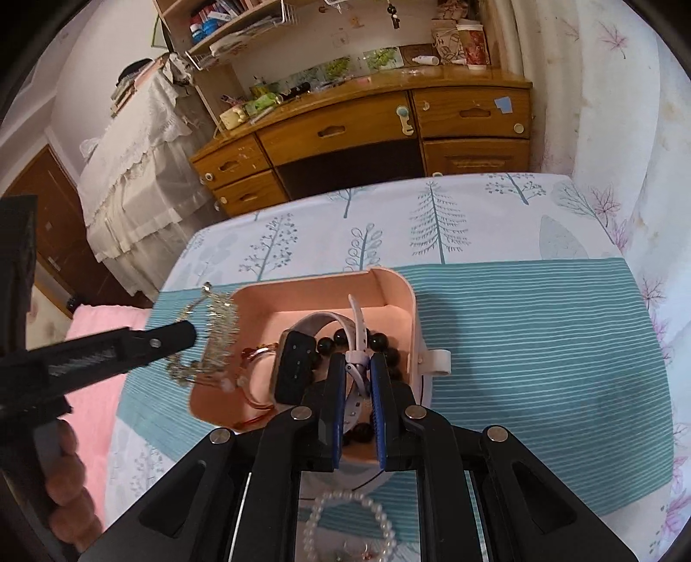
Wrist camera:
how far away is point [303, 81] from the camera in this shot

93.5 cm

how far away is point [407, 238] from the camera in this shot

27.2 cm

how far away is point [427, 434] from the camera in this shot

6.9 cm

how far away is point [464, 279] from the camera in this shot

22.3 cm

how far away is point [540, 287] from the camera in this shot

19.3 cm

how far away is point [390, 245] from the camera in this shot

27.2 cm

